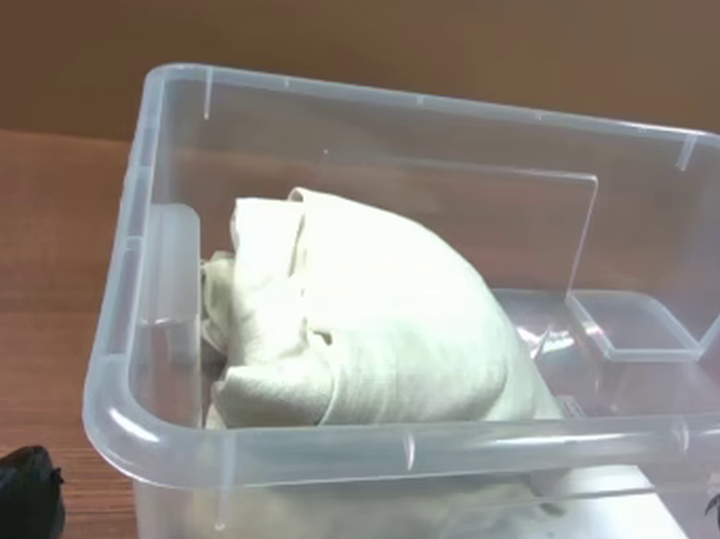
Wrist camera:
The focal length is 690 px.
fingertip distance (the cream cloth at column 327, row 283) = 22 cm
